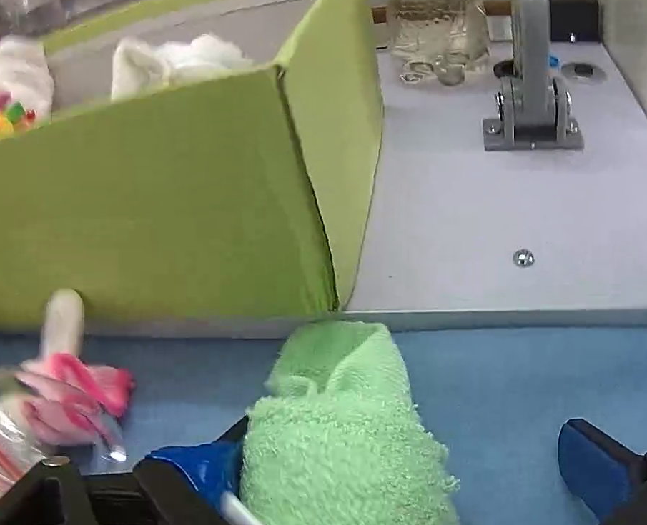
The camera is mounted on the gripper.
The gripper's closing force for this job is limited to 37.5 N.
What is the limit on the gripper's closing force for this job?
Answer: 37.5 N
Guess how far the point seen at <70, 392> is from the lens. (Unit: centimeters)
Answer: Approximately 16.1 centimetres.
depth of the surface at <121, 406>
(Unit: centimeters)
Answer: It's 18.3 centimetres away.
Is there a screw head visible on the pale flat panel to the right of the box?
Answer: Yes, there is.
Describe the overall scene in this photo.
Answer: A green fabric-covered box holding some white cloth items sits beside a pale panel with a metal bracket fixed to it. In front is a blue surface with a light green fluffy cloth and a pink and white item at the left. Dark gripper parts with blue pads show at the bottom and right edges.
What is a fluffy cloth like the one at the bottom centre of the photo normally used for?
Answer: It is normally used for wiping or drying things.
